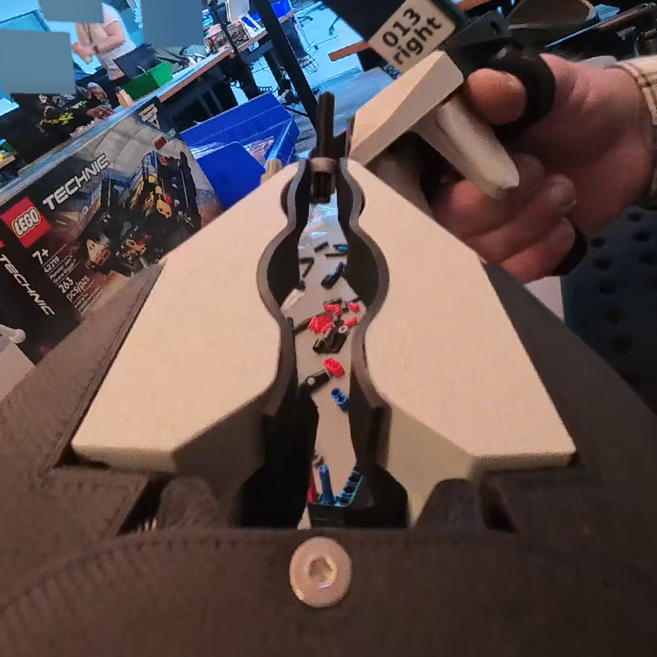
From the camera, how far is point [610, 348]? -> About 25.7 cm.
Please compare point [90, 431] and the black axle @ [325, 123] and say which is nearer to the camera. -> Point [90, 431].
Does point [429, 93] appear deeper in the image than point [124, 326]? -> yes
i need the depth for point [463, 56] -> The depth is 17.3 cm.
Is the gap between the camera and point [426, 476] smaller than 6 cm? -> no
